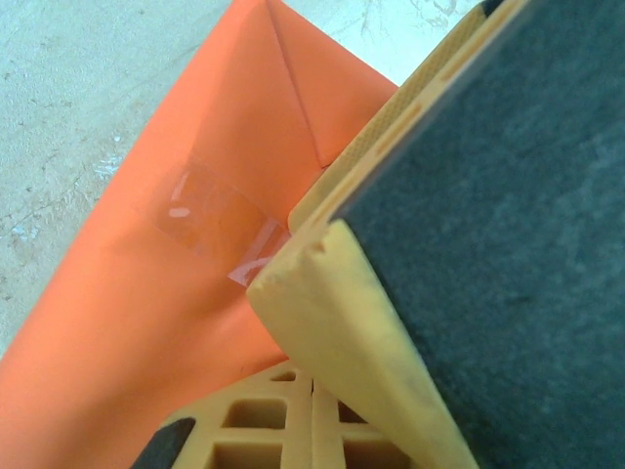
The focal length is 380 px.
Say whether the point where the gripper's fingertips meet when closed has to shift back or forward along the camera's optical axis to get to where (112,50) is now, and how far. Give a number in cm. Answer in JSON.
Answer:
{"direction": "forward", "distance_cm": 13.4}

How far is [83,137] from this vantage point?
0.708ft

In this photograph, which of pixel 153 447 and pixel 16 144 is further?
pixel 16 144

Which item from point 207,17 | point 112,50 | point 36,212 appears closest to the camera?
point 36,212

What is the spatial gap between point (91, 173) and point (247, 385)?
0.622ft

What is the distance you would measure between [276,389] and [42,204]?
195 mm

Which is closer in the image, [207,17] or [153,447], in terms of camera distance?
[153,447]

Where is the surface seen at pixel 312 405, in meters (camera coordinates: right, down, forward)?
(0.001, 0.031, 0.067)

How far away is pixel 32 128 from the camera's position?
0.676 feet

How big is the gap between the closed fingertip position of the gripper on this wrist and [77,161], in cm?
19.2

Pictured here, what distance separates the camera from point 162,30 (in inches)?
9.49

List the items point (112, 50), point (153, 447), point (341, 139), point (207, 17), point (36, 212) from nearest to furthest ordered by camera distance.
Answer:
1. point (153, 447)
2. point (341, 139)
3. point (36, 212)
4. point (112, 50)
5. point (207, 17)

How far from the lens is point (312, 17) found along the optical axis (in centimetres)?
28.9

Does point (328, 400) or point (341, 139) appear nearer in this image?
point (328, 400)

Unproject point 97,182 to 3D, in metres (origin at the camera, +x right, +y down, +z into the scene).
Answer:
(-0.121, -0.028, 0.216)

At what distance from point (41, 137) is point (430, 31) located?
312 mm

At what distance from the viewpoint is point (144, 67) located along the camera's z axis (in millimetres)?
234

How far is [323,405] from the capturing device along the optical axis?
0.220 ft

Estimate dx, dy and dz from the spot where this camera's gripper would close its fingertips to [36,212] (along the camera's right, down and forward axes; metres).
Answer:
(-0.147, -0.045, 0.108)

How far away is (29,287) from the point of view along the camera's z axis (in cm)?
19.7

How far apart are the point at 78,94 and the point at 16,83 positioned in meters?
0.030

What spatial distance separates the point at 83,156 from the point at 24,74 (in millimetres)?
53

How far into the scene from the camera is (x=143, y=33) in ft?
0.775

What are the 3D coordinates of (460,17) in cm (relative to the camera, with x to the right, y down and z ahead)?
(14.3, -20.2, 35.4)

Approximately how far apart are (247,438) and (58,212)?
199 millimetres

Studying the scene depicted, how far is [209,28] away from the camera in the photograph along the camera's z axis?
0.834 ft
